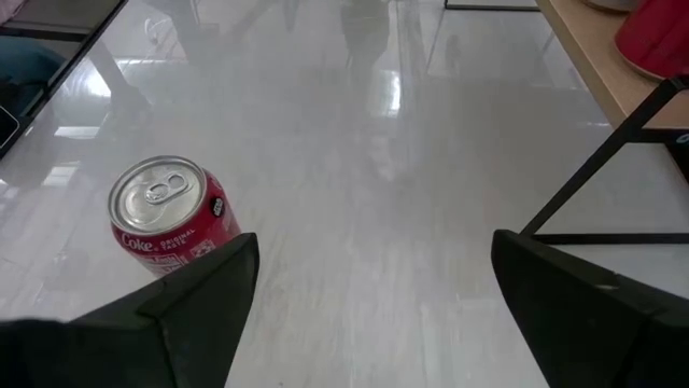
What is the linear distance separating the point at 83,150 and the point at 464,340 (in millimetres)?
425

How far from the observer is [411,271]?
31.2 centimetres

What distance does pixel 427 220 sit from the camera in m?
0.34

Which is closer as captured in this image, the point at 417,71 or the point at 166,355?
the point at 166,355

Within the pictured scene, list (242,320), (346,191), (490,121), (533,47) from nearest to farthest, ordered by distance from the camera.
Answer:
(242,320)
(346,191)
(490,121)
(533,47)

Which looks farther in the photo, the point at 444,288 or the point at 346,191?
the point at 346,191

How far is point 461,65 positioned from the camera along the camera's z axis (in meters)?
0.48

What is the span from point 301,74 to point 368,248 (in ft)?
0.84

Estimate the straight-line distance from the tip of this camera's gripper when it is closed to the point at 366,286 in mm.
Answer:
203

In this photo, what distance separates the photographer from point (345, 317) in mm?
288

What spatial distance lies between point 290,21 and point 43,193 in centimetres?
38.3

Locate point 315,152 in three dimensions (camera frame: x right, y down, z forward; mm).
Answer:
(-30, -47, 383)

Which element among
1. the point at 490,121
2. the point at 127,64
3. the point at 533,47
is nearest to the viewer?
the point at 490,121

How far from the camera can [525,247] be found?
91mm

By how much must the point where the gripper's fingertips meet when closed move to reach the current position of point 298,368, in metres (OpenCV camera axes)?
(-0.045, 0.113, 0.157)

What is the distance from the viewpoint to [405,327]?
0.28 metres

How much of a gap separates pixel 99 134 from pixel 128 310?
0.41 m

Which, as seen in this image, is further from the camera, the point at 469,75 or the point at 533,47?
the point at 533,47

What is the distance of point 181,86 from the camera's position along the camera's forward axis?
43.5cm

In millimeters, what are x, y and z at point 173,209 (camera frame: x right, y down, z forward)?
(-94, 8, 194)

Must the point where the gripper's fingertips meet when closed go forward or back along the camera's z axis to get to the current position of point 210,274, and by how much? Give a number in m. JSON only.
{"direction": "back", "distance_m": 0.033}

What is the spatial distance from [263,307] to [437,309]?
0.480 feet

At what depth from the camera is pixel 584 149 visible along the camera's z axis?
39.7 centimetres

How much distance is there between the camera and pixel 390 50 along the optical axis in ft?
1.61

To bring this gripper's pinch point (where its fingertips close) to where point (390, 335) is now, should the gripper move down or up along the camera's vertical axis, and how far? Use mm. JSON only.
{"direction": "down", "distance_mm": 94}

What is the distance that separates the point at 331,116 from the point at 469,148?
16.4cm

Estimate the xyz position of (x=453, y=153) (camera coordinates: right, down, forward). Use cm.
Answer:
(12.3, -4.7, 38.8)
